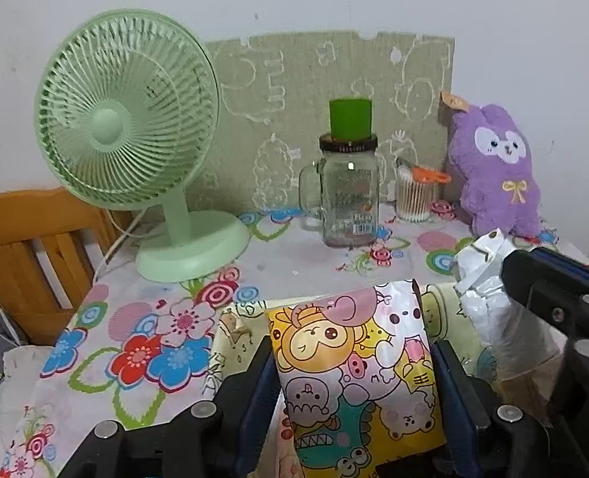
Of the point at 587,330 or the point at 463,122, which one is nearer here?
the point at 587,330

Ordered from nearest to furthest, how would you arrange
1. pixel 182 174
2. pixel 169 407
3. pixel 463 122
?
pixel 169 407, pixel 182 174, pixel 463 122

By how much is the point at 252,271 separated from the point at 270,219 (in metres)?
0.14

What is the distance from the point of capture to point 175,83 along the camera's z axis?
0.928 feet

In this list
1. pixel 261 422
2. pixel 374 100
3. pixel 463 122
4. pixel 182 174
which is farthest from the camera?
pixel 374 100

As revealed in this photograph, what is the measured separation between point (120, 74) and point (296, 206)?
36.7cm

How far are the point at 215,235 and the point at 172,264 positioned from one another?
0.244 feet

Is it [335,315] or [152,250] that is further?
[152,250]

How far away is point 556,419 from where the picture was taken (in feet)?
0.16

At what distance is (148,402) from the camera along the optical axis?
0.26 meters

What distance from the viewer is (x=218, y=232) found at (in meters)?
0.48

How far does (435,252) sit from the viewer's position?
41.4cm

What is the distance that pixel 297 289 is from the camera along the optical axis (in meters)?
0.38

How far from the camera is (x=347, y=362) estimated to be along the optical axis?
0.311 feet

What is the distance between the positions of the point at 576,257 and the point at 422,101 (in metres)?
0.34

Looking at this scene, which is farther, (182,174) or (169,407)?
(182,174)

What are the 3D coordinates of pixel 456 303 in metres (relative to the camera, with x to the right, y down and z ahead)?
(0.107, 0.043, 0.207)

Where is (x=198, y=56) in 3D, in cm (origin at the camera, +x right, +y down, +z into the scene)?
(-9.6, -17.0, 28.3)

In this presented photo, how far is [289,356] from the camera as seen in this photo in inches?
3.82

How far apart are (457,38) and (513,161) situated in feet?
0.71

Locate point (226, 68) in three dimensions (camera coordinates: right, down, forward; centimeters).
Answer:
(-11.1, -25.6, 47.0)

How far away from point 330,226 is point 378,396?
1.160 ft

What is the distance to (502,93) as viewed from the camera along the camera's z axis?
1.520 feet
